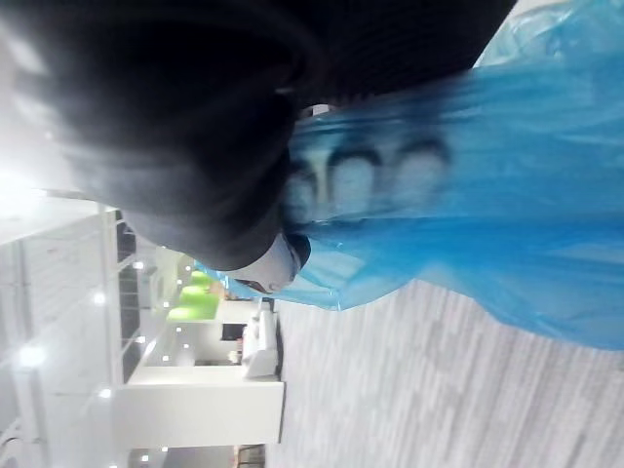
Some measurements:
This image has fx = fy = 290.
From the camera's point of view, is the spot at pixel column 322, row 255 or the spot at pixel column 520, row 382 farther away? Reply in plain English.
Farther: the spot at pixel column 520, row 382
Report the depth value at the spot at pixel column 540, row 373. (in inches) Reply in plain English.
I'd estimate 28.2 in.
Tell me which of the spot at pixel column 330, row 57 and the spot at pixel column 428, row 421 is more distant from the lens. Reply in plain English.
The spot at pixel column 428, row 421, by depth.
